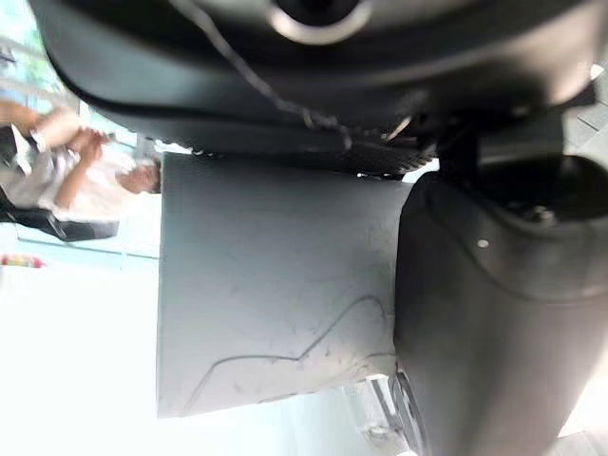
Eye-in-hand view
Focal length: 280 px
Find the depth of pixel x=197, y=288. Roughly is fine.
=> It's about 3 inches away.
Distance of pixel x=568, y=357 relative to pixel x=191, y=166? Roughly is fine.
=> Close to 4 inches.
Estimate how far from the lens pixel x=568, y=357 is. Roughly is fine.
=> Looks like 2 inches.
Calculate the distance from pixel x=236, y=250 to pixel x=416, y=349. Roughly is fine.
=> About 2 inches, straight-line.
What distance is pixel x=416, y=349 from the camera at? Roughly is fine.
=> About 3 inches.
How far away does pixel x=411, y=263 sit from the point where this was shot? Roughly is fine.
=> Pixel x=411, y=263 sits about 3 inches away.
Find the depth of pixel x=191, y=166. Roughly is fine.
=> Depth: 3 inches.
